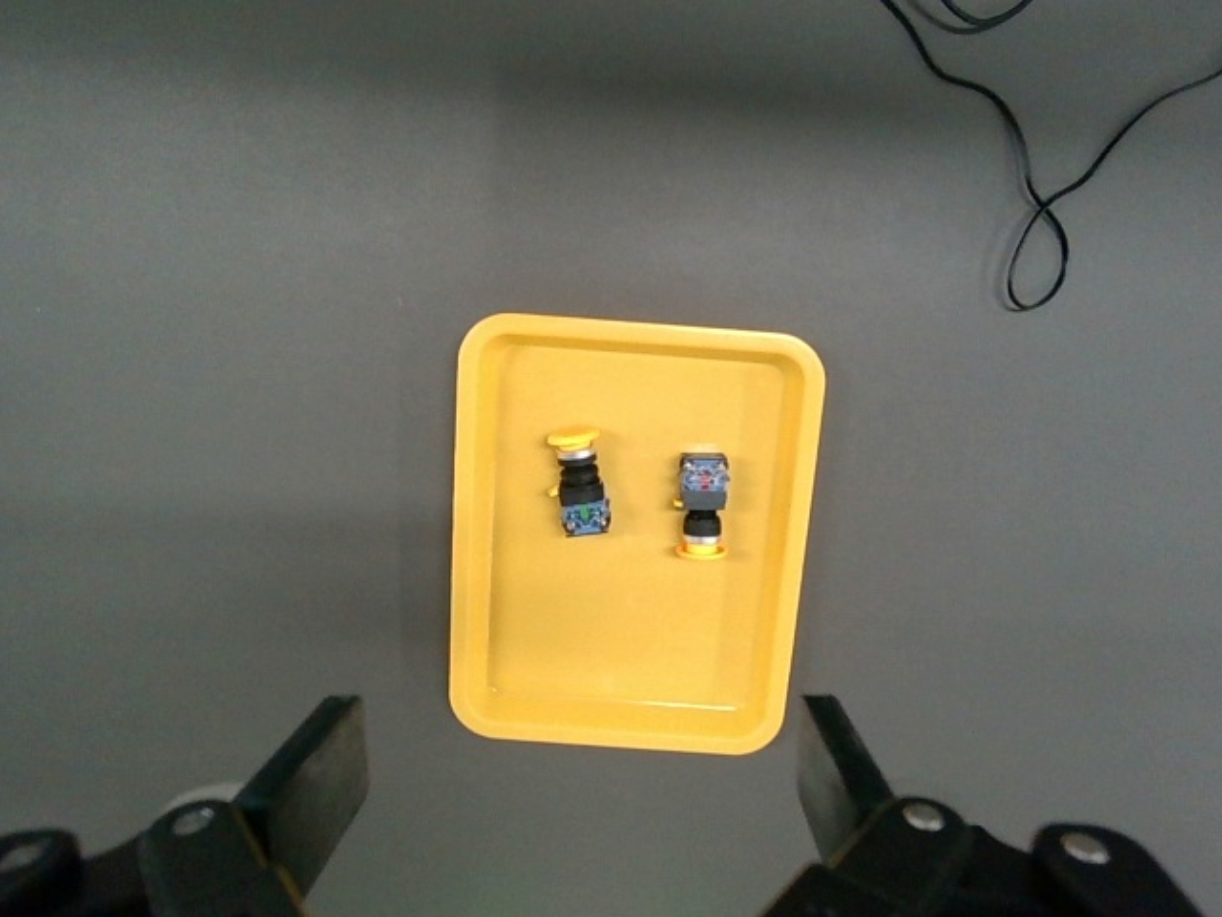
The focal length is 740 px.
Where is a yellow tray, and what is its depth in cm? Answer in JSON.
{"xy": [596, 639], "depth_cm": 60.0}
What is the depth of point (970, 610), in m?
0.59
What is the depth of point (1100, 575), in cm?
58.4
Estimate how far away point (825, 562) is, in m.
0.59
